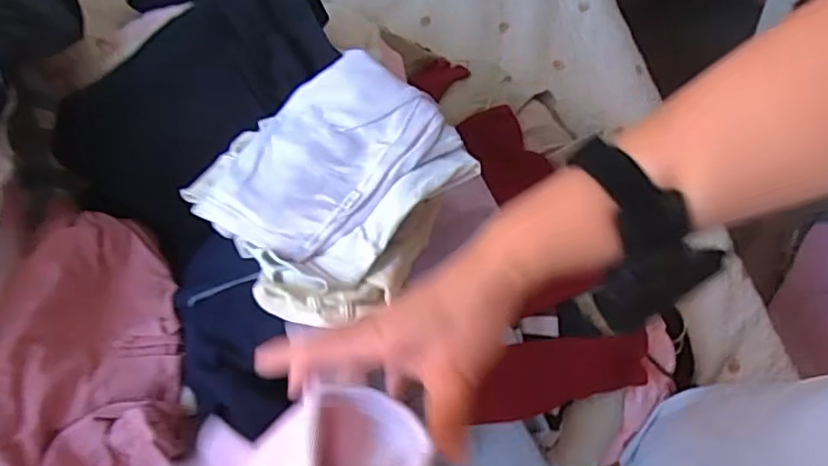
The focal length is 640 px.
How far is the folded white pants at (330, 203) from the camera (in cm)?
63.3
